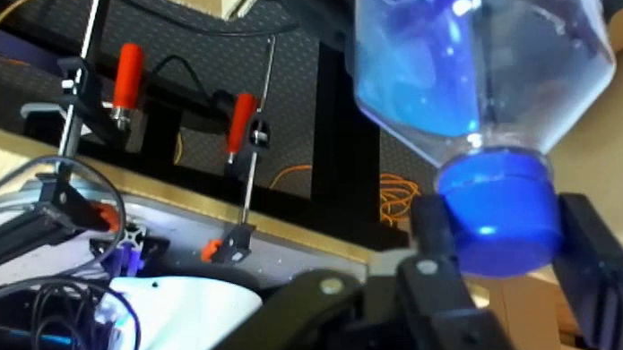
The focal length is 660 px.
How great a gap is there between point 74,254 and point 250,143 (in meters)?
0.234

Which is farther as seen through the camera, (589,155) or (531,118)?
(589,155)

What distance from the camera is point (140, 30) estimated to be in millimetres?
1560

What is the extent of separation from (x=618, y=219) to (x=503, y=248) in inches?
27.97

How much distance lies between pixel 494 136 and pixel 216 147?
1731 millimetres

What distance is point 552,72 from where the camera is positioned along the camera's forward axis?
16.3 centimetres

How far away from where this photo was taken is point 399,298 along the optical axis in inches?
4.86

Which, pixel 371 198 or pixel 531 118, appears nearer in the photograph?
pixel 531 118

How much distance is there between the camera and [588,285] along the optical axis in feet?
0.448

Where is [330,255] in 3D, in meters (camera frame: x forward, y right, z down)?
(0.721, 0.022, 0.088)

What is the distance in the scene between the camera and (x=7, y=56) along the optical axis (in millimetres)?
1546

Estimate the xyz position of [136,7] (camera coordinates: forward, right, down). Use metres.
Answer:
(1.487, -0.376, -0.366)

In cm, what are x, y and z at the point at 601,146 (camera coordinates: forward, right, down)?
(83.2, 38.2, -3.8)

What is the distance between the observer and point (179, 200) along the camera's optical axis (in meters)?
0.631

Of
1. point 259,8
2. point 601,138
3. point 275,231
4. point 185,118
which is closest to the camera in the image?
point 275,231

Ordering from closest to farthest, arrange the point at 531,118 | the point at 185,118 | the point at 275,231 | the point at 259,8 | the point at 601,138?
the point at 531,118
the point at 275,231
the point at 601,138
the point at 259,8
the point at 185,118

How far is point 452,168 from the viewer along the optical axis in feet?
0.535

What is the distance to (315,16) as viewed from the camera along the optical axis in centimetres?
61.6

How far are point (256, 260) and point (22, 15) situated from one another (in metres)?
1.080

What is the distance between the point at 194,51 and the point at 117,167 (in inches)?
40.68

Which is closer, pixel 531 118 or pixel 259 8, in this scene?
pixel 531 118

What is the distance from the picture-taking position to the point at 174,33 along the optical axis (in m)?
1.563

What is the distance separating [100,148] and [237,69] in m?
1.061
